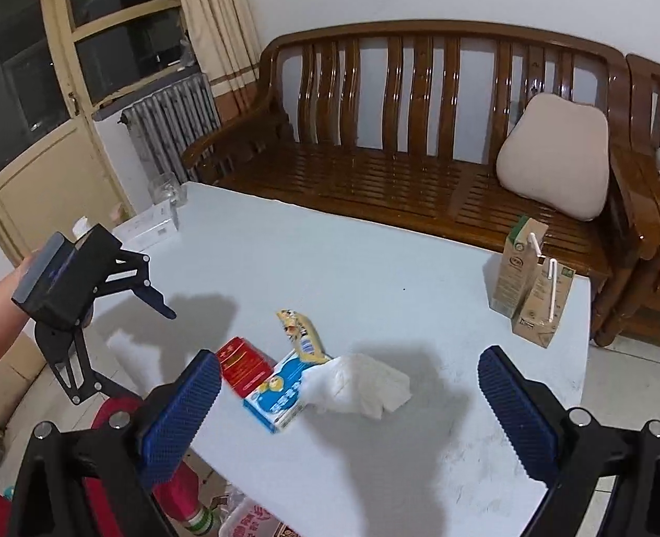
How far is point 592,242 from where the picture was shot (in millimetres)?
725

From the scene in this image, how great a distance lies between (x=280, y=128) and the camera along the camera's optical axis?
162.1cm

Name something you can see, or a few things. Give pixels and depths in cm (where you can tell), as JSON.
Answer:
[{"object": "wooden bench", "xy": [404, 162], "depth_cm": 122.5}, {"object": "red box", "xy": [240, 364], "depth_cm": 38.4}, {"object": "glass jar", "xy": [167, 189]}, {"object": "tissue", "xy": [357, 385], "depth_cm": 34.4}]

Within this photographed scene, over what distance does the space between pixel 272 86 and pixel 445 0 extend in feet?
3.052

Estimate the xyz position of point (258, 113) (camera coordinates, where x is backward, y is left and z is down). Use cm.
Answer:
(-141.6, 36.1, -74.9)

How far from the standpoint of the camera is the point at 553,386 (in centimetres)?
29.9

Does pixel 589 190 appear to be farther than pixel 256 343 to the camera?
Yes

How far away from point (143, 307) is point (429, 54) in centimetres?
130.0

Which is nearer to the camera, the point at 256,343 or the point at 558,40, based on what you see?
the point at 256,343

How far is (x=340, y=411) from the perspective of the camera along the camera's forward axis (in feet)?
1.132

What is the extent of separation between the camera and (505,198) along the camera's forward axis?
0.949m

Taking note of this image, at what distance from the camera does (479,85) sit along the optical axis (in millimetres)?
1032

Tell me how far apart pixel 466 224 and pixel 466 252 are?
0.448 meters

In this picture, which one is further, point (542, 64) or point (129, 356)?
point (542, 64)

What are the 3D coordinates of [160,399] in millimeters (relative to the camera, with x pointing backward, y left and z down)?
(-78, 49, 37)

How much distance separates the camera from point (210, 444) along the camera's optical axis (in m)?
0.340

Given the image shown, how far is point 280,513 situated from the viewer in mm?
271

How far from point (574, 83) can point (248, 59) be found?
1.495 m
